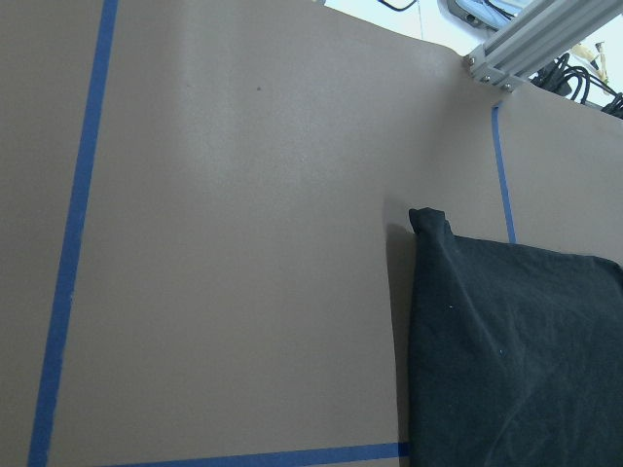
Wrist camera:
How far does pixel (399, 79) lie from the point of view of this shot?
Looks like 46 centimetres.

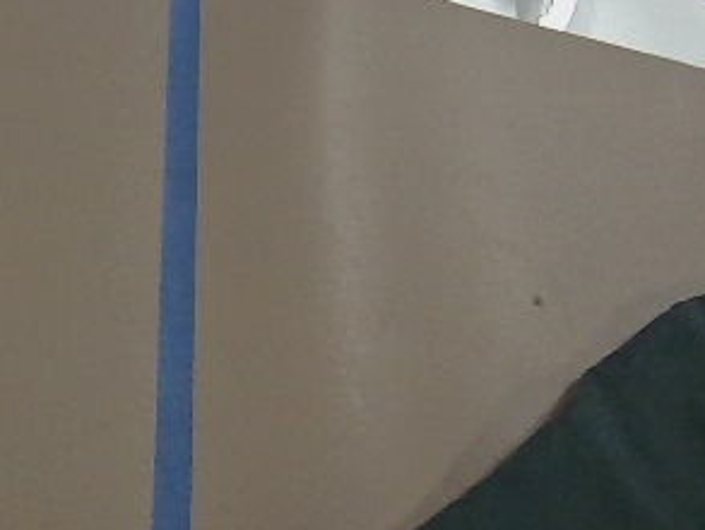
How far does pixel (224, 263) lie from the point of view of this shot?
Looks like 32 centimetres.

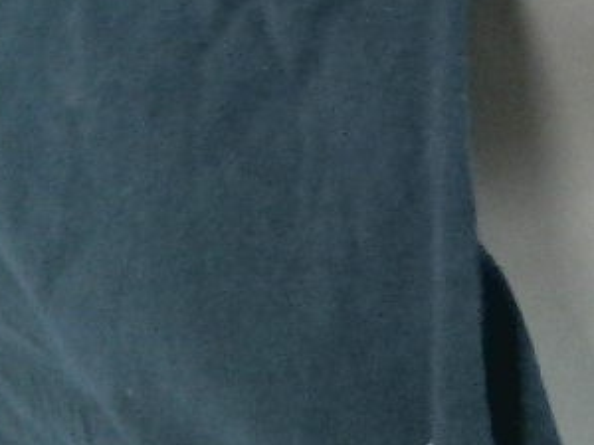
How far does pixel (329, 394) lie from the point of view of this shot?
Looks like 21 centimetres.

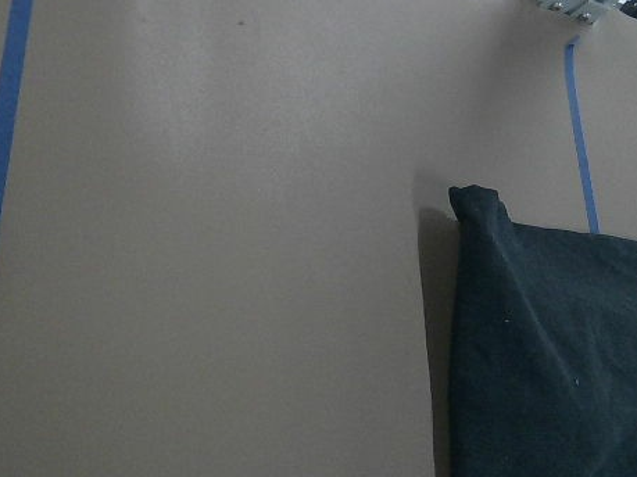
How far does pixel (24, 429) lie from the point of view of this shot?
Looks like 28 centimetres.

